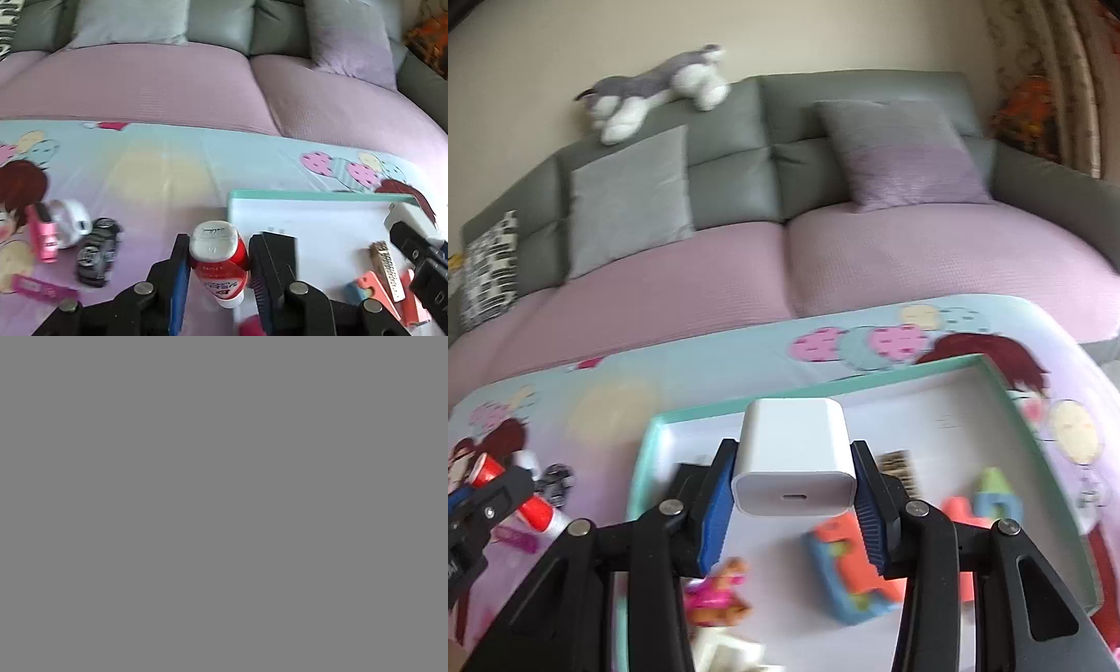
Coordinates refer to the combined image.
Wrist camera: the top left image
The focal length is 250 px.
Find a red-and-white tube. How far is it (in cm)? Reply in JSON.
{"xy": [217, 264], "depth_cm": 9.9}
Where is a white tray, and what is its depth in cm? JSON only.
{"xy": [320, 219], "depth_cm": 28.4}
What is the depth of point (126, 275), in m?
0.215
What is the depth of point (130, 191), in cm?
28.2
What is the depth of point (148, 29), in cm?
65.6
